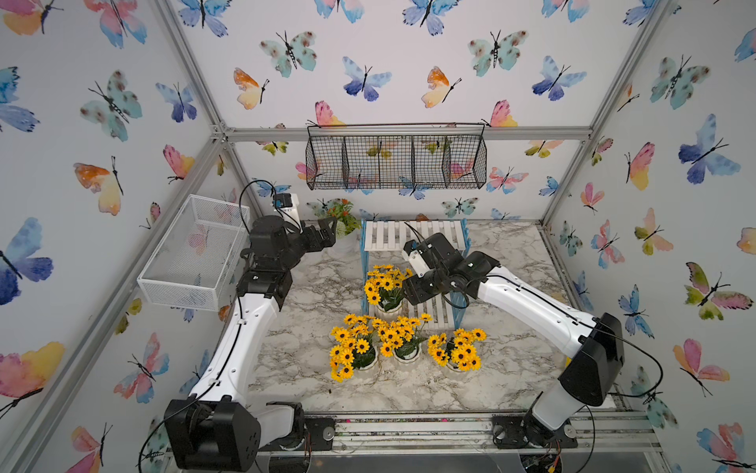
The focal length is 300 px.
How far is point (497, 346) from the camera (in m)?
0.905
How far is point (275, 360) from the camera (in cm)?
87.4
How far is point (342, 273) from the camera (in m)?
1.076
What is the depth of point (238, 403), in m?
0.412
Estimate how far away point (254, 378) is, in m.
0.846
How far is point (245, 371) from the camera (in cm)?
44.4
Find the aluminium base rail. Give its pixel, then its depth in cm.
(417, 432), 76.3 cm
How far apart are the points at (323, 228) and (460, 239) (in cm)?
36.9
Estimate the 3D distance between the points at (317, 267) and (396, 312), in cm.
37.1
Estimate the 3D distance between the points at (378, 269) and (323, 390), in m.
0.370
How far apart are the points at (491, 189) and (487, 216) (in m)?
0.142
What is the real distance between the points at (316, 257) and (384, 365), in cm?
47.8
